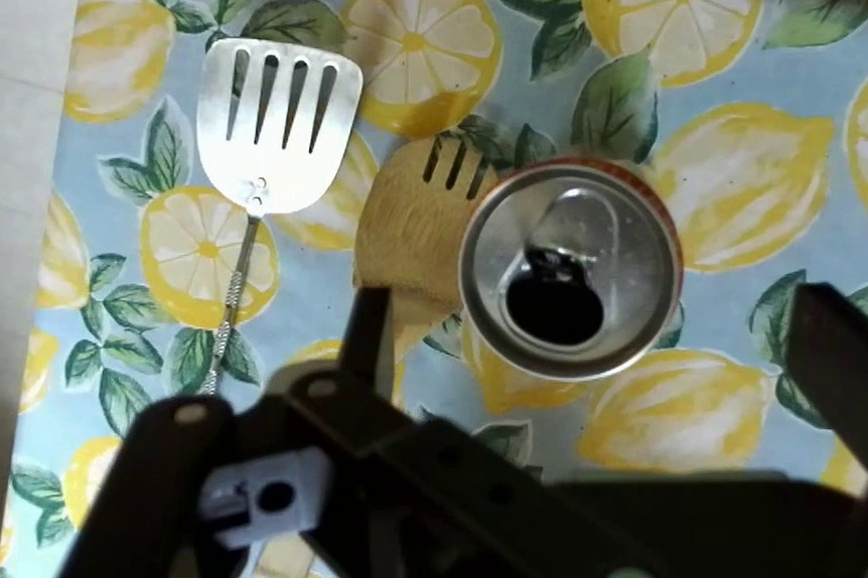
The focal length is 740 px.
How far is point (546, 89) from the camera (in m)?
0.33
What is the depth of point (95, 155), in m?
0.39
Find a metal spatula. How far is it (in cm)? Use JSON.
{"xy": [279, 88], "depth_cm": 33.1}
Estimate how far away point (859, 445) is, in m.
0.13
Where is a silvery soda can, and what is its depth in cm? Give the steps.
Position in the image: (570, 274)
Opposite edges: (459, 269), (682, 269)
Span in pixels = 682 − 459 = 223 px
Actual span ≈ 5.5 cm
Depth = focal length × actual span ÷ span in pixels = 740 × 5.5 ÷ 223 = 18.3 cm
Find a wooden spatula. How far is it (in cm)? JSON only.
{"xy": [436, 178], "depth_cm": 33.7}
